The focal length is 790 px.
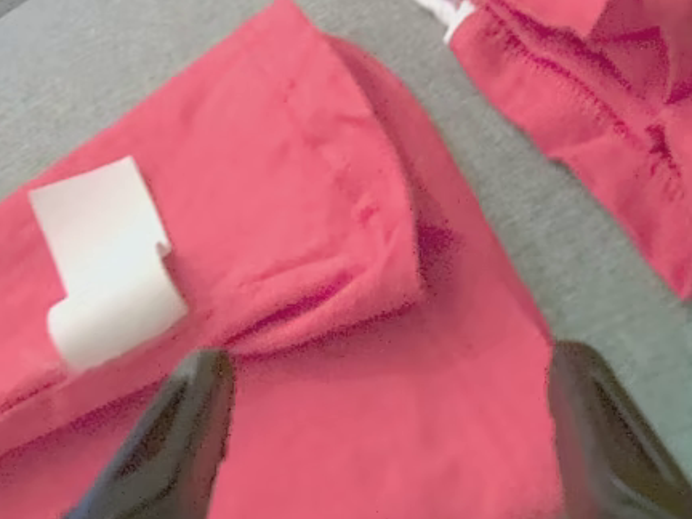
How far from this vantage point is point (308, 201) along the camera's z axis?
16.8 centimetres

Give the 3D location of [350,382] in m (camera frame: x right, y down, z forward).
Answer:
(0.001, 0.024, 0.152)

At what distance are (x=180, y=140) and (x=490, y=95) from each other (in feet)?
0.252

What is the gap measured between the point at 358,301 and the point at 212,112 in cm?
7.8

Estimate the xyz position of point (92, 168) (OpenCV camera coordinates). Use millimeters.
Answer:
(-65, -23, 206)

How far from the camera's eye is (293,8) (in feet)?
0.674

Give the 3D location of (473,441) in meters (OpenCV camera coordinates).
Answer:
(0.022, 0.032, 0.136)

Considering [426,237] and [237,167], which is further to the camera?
[237,167]

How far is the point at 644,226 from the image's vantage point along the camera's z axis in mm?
150

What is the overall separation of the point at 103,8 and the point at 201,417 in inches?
10.24

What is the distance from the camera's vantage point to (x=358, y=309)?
5.79 inches

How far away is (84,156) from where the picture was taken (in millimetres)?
209

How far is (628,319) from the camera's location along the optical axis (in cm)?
14.4

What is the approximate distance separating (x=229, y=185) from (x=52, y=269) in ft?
0.153

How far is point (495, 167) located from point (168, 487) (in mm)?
117

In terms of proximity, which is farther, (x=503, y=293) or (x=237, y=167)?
(x=237, y=167)

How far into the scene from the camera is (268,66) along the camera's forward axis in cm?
19.8

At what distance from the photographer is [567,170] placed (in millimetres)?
167

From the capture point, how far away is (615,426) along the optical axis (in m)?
0.090
